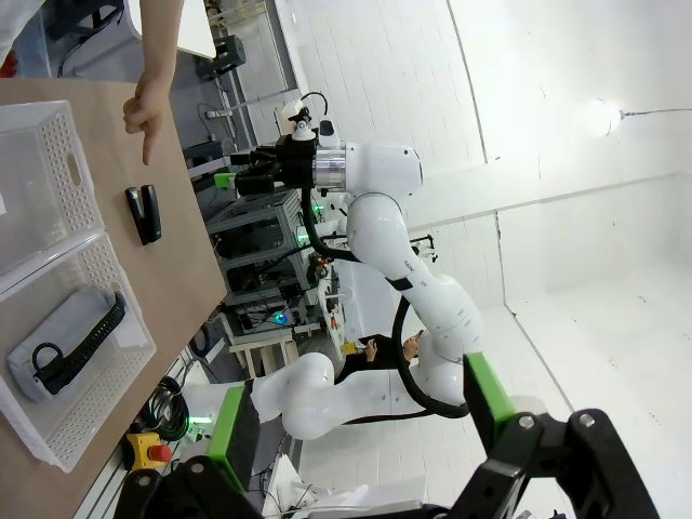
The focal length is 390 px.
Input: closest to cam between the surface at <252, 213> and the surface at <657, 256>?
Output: the surface at <252, 213>
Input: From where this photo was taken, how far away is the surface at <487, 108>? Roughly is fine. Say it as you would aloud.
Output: three hundred thirty-two centimetres
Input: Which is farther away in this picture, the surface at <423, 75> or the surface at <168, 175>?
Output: the surface at <423, 75>
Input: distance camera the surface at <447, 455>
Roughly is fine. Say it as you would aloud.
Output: two hundred sixty-two centimetres
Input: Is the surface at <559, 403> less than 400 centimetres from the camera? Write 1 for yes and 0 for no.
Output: 1
